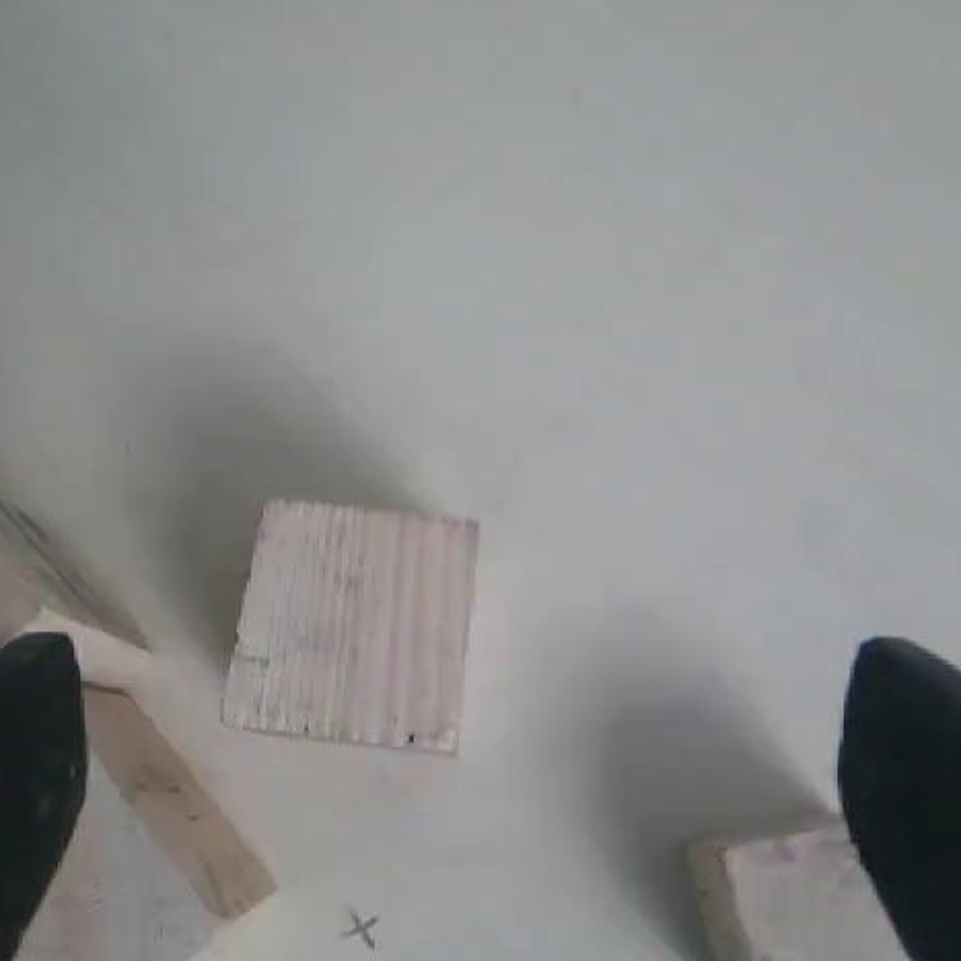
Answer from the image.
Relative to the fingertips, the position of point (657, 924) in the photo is lower.
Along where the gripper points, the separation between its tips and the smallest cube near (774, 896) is 6.2 cm.
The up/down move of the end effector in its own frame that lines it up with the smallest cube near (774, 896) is 9.3 cm down.
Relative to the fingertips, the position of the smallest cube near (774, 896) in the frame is lower.
